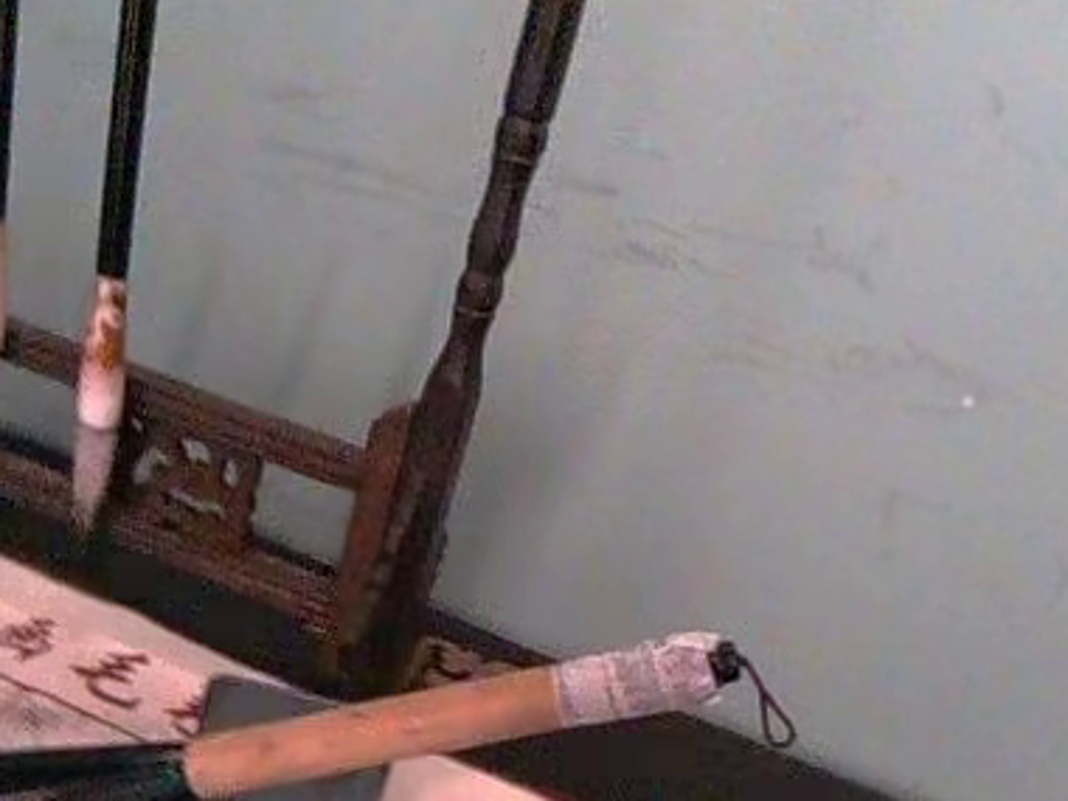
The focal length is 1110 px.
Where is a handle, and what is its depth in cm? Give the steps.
Pixel: (670, 673)
Endpoints: (190, 776), (723, 662)
Size in the image = sqrt((723 - 190)^2 + (776 - 662)^2) = 545 px
Physical size ≈ 11.3 cm
Distance from the camera = focal length * physical size / size in the image = 1110 * 11.3 / 545 = 23.0 cm
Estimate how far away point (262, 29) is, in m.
0.400
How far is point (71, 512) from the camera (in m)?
0.342
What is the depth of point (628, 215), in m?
0.386
